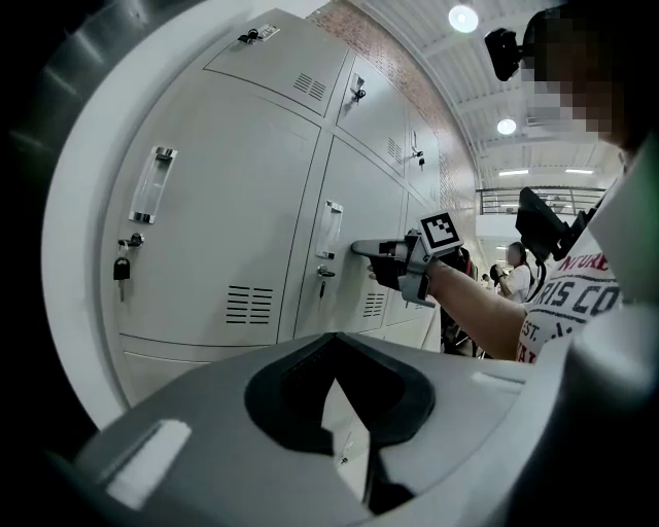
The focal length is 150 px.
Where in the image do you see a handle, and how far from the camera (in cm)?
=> (330,229), 29 centimeters
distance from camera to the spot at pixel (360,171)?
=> 32 centimeters
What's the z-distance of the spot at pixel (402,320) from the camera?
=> 48 centimeters
